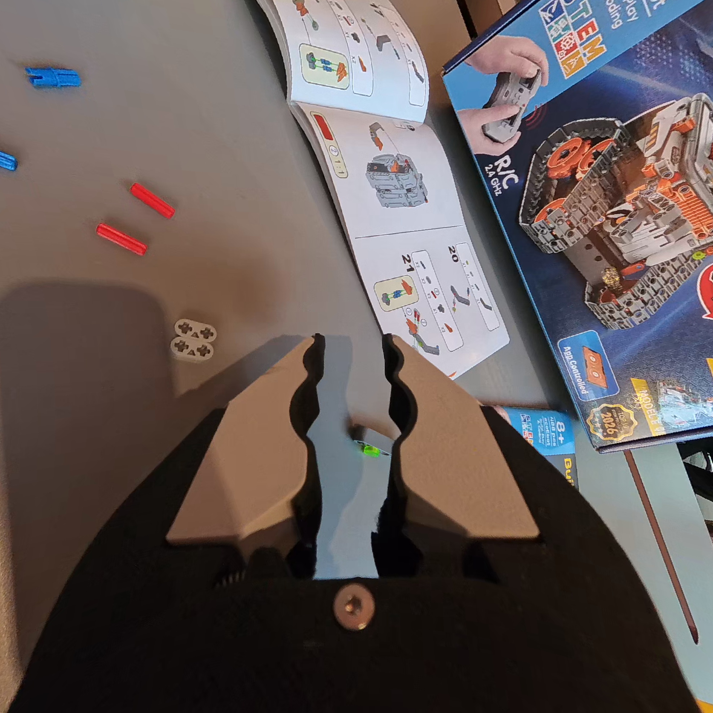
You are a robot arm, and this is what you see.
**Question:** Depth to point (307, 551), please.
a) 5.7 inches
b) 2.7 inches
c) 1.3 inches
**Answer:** a)

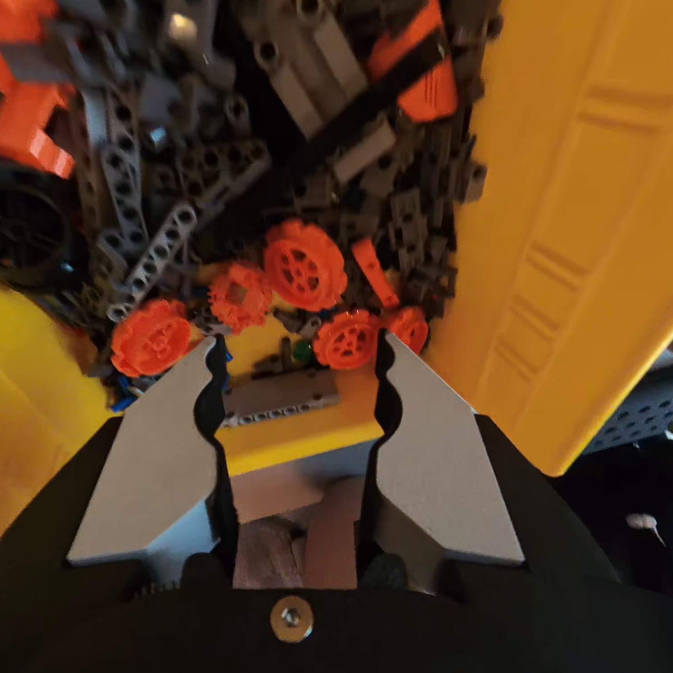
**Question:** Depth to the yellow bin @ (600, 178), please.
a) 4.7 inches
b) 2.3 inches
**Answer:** a)

